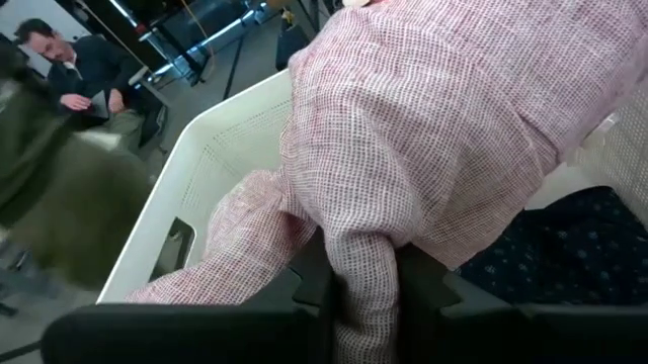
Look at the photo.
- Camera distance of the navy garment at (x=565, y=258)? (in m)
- 0.208 m.
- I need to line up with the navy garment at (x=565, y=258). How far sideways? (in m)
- Right 0.142 m.
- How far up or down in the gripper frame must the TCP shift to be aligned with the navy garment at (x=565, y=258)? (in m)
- Down 0.059 m.
